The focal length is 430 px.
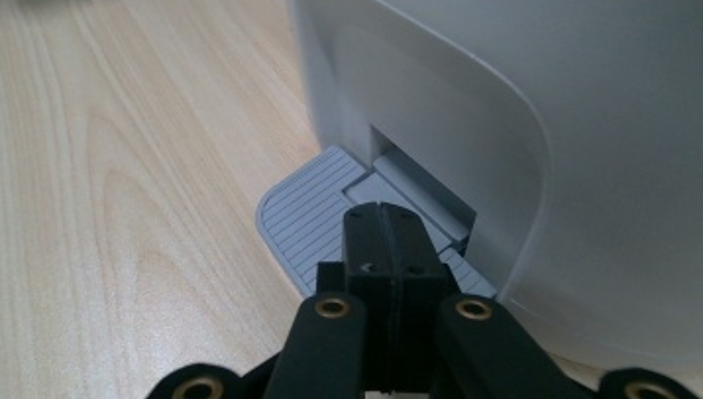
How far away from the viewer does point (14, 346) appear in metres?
0.115

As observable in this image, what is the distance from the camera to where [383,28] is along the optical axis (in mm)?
80

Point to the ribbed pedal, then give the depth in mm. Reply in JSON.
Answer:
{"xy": [313, 217], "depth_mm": 110}

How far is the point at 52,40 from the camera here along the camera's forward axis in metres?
0.217

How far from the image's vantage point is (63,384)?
0.108 meters

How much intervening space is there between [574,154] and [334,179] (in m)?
0.067

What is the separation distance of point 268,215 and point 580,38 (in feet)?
0.265

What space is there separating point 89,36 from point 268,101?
0.116m

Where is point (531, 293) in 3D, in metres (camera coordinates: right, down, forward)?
(0.032, 0.017, 0.077)

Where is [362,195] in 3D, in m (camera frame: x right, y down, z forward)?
(0.003, -0.001, 0.115)

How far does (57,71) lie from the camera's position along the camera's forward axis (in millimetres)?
198

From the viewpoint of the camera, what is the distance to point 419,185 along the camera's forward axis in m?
0.113

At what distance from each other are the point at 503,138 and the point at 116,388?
0.363ft

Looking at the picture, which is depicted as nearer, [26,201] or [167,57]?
[26,201]

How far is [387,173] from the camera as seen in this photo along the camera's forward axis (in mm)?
117

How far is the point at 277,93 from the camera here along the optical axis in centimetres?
18.3

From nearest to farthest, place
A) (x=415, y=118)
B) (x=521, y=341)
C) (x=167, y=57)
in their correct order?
(x=521, y=341), (x=415, y=118), (x=167, y=57)
